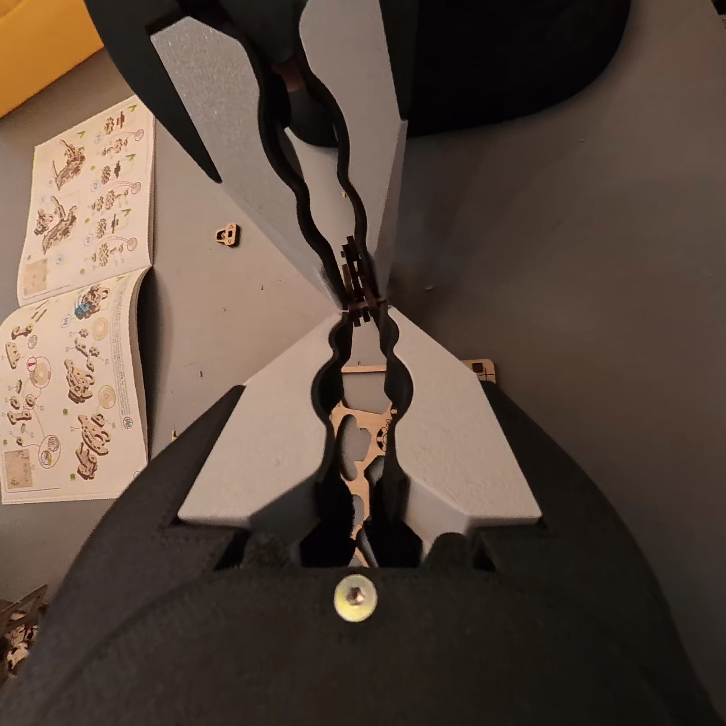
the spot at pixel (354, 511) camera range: 7.1 in
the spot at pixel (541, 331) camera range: 6.3 in
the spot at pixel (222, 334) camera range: 8.8 in
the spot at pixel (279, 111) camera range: 5.3 in
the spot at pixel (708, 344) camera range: 5.5 in
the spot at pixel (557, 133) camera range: 6.6 in
